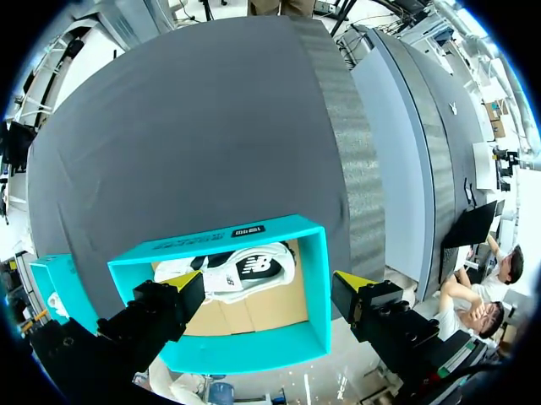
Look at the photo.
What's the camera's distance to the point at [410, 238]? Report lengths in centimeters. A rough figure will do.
62 centimeters
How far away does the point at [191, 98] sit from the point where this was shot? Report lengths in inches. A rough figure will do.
13 inches
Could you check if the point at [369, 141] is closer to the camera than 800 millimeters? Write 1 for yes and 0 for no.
1
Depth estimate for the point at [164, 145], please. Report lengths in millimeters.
333 millimeters
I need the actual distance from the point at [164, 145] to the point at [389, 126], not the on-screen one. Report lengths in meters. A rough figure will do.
0.84 meters
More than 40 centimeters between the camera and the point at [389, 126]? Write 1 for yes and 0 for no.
1
